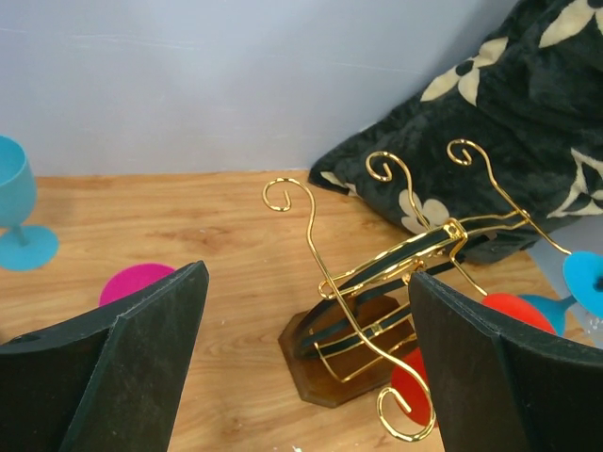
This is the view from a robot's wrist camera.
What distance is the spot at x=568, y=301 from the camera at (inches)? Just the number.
14.9

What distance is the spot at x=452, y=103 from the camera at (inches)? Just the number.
22.8

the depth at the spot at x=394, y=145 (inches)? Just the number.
25.7

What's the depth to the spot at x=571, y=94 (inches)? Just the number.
17.9

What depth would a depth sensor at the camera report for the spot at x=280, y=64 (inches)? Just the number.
21.7

